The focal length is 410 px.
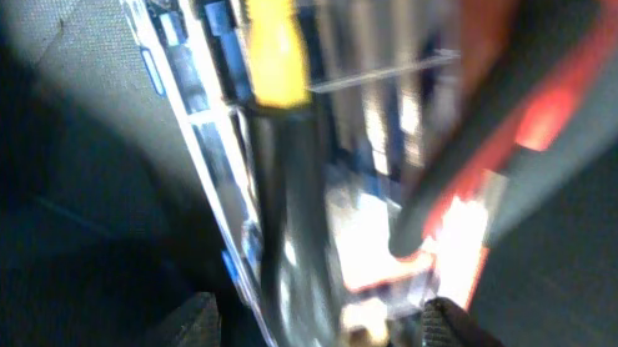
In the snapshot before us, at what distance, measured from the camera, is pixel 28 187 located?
0.132 metres

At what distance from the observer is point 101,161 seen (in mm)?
131

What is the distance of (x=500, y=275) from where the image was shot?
160 mm

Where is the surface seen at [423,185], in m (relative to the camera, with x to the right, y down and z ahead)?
(0.029, 0.003, 0.100)

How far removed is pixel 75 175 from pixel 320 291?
9.0cm

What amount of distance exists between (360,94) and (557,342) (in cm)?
10.7

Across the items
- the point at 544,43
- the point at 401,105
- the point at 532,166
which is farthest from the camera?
the point at 532,166

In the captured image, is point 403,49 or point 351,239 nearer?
point 403,49

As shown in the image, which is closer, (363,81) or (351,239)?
(363,81)

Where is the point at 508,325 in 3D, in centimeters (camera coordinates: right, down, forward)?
(7.4, 5.6, 14.6)

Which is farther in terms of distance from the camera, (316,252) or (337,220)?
(337,220)

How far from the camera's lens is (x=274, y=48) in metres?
0.071

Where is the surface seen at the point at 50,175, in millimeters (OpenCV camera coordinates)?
(-82, 1, 131)

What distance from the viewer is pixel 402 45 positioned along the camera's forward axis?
0.101 meters

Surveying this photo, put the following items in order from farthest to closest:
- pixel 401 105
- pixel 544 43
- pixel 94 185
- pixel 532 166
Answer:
pixel 532 166, pixel 94 185, pixel 401 105, pixel 544 43

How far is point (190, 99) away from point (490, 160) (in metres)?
0.073

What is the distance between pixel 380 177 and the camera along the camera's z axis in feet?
0.386

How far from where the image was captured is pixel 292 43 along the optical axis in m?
0.072

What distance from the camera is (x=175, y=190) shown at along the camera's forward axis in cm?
14.0

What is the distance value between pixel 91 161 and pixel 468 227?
0.119 meters

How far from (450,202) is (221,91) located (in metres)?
0.063

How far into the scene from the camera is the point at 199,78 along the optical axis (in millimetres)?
99

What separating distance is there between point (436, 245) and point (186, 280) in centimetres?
9.4
